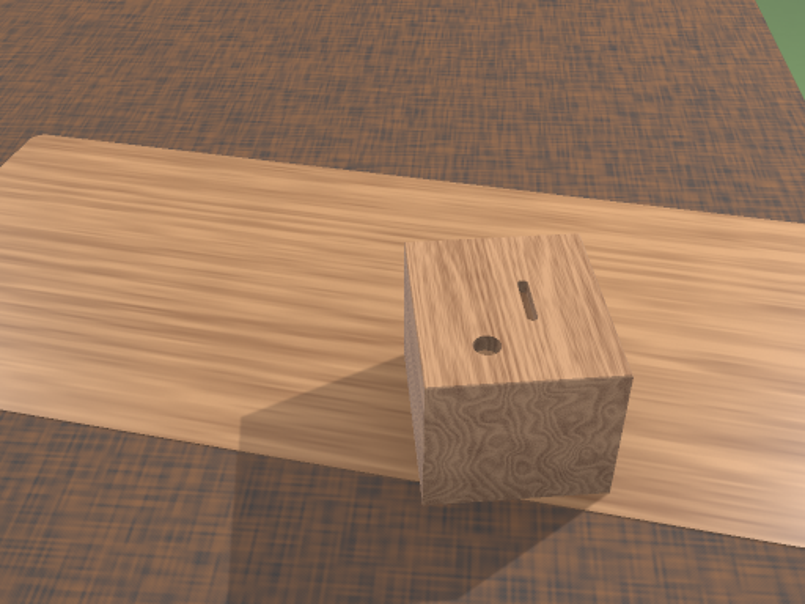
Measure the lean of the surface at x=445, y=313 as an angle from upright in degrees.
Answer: 90
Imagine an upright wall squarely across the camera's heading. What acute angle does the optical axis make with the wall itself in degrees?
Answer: 50
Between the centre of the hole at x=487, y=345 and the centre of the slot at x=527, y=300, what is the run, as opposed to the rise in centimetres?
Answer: 3
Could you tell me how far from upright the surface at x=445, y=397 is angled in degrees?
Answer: 0
